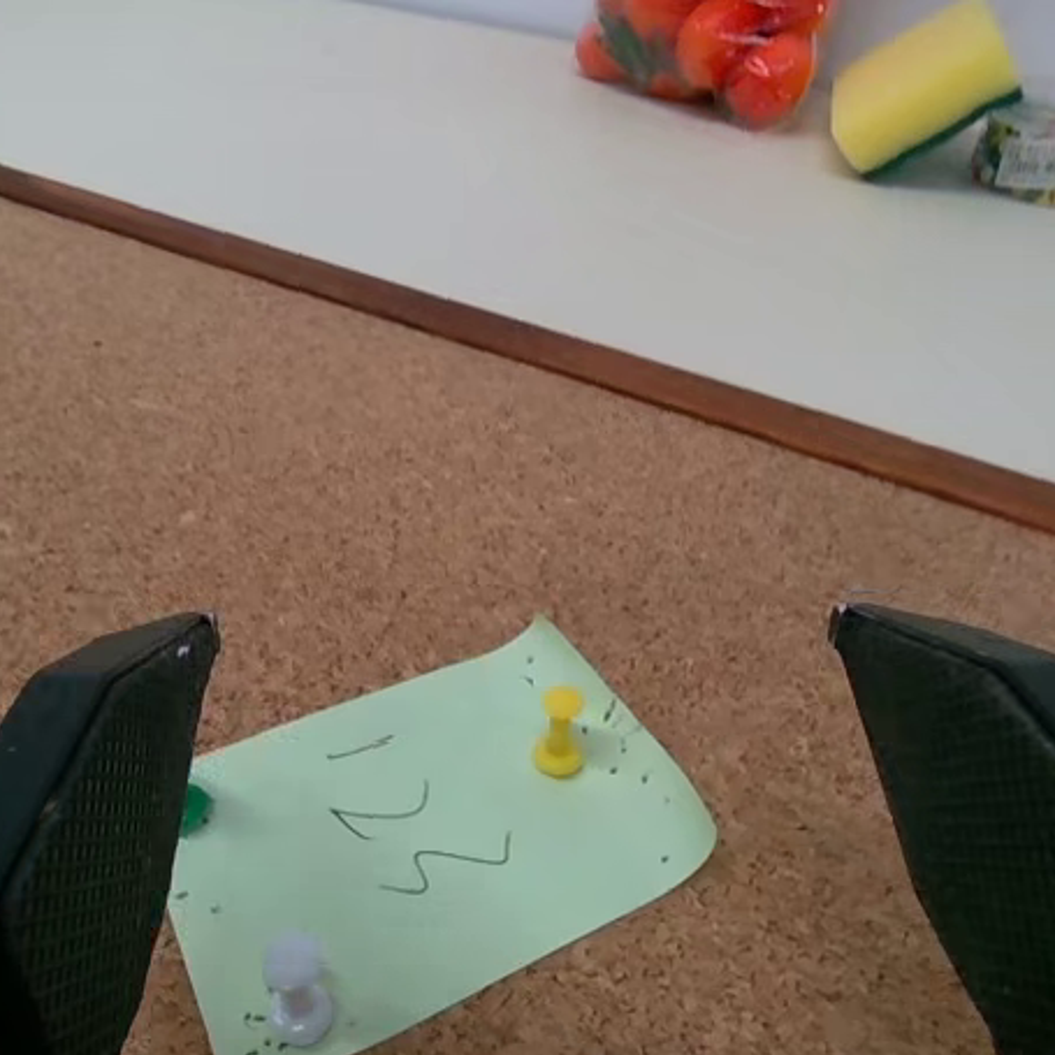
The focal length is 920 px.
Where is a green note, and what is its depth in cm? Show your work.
Location: (437, 863)
Endpoints: (181, 953), (642, 726)
Apparent size = sqrt((642 - 181)^2 + (953 - 726)^2) = 514 px
True size ≈ 7.6 cm
Depth = focal length * true size / apparent size = 920 * 7.6 / 514 = 13.6 cm
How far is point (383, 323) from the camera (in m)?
0.25
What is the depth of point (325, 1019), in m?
0.11
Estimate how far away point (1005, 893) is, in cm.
7.3
